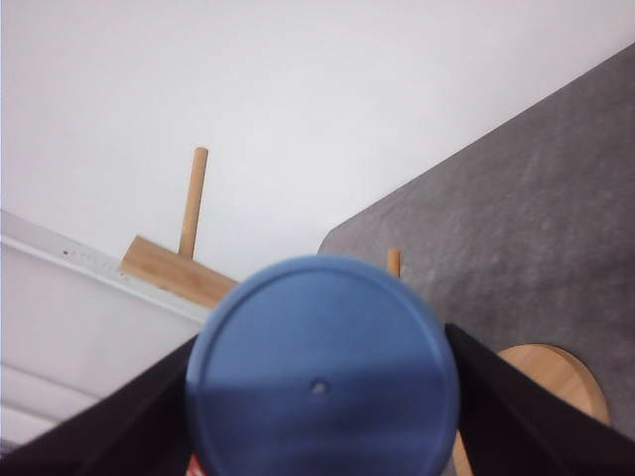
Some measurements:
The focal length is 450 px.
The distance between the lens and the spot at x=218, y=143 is 94 centimeters.
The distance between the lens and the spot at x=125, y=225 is 171 centimeters.
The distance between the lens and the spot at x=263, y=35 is 64 centimeters.
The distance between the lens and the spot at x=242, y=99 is 78 centimeters.
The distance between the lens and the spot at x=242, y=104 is 80 centimeters.
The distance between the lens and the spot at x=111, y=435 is 7 centimeters.
